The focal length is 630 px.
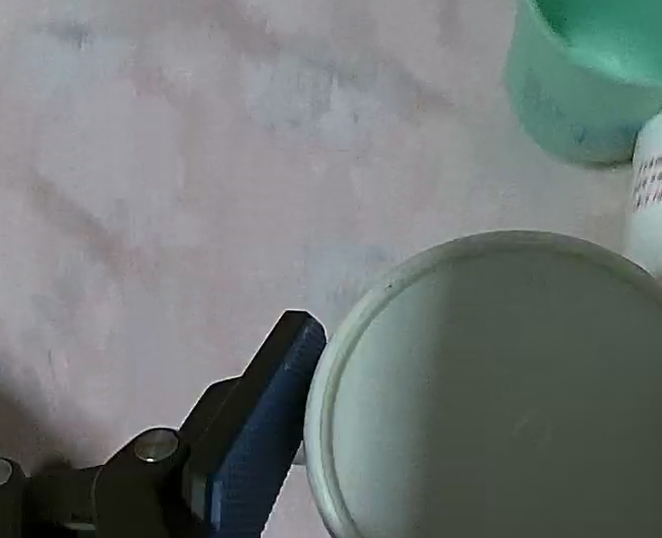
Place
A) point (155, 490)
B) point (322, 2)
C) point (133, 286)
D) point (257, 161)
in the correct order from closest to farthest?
point (155, 490) → point (133, 286) → point (257, 161) → point (322, 2)

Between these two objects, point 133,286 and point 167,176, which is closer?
point 133,286

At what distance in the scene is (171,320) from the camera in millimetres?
261

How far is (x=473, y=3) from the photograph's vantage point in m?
0.316

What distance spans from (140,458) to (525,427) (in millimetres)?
57

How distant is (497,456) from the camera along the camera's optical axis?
90mm

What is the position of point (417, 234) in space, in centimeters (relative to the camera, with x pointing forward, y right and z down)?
(26.6, 3.7, -1.5)

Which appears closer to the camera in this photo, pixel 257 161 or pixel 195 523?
pixel 195 523

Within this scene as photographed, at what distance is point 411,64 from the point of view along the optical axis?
0.996 feet

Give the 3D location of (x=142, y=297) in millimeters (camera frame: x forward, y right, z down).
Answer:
(266, -83, 15)

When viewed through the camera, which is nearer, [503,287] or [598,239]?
[503,287]

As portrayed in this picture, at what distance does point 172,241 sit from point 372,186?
95mm

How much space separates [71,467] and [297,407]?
179 millimetres

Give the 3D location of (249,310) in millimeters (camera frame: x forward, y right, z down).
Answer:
(262, -35, 18)

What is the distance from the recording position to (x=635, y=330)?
3.56 inches

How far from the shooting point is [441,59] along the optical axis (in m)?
0.302

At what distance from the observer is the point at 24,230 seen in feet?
0.923

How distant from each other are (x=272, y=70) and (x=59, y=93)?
0.125 meters

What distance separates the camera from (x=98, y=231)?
28.0 centimetres

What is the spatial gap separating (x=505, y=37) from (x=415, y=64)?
2.10 inches

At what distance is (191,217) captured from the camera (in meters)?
0.281

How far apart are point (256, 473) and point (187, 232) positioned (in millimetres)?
197

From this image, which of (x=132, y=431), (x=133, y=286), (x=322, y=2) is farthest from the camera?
(x=322, y=2)
